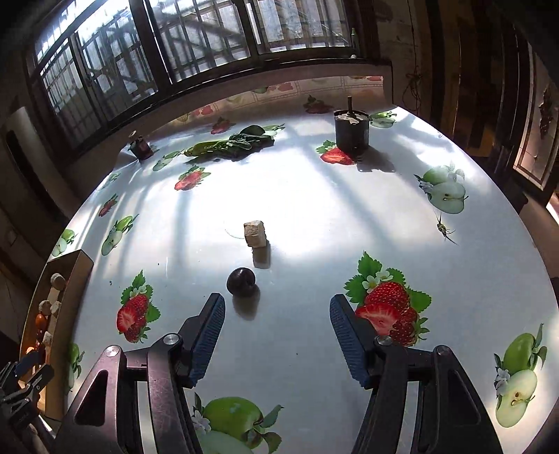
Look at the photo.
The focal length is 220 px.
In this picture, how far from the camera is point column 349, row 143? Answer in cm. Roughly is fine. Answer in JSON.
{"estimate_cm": 30}

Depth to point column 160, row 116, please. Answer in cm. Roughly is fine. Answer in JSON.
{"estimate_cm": 102}

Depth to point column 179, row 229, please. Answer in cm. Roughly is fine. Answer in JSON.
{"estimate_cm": 27}

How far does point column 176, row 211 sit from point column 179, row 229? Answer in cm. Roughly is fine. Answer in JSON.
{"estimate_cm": 5}

